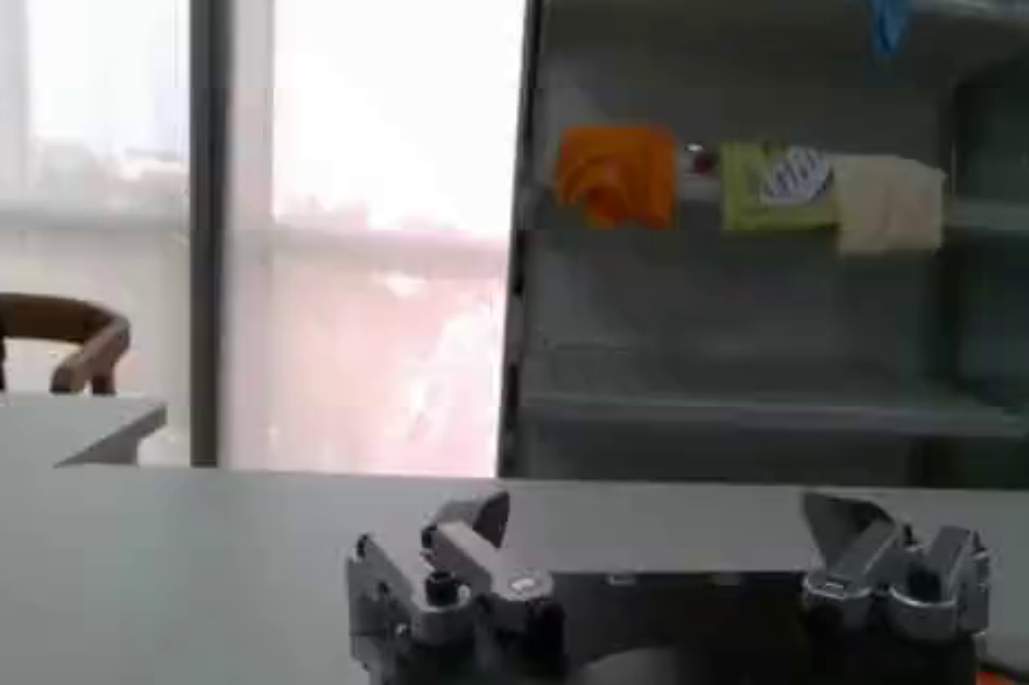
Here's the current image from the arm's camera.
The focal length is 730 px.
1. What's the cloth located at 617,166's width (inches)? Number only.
7.1
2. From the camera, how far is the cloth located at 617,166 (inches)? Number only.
43.6
